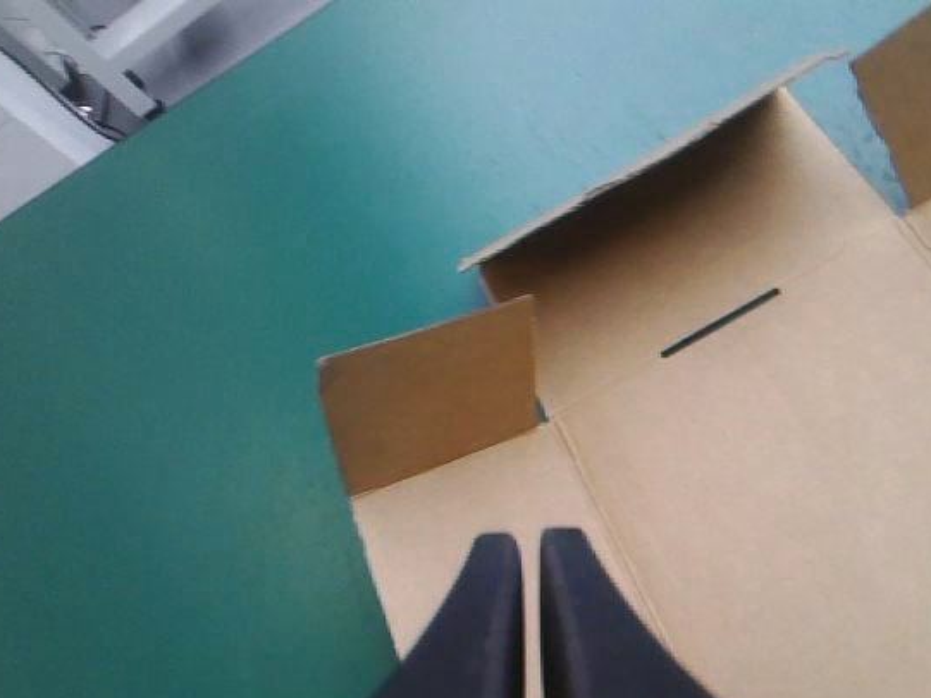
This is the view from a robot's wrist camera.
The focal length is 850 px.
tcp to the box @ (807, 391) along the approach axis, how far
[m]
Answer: It's 0.242 meters.
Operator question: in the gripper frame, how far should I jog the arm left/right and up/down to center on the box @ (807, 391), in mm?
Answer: It's 126 millimeters right and 68 millimeters down in the gripper's frame.
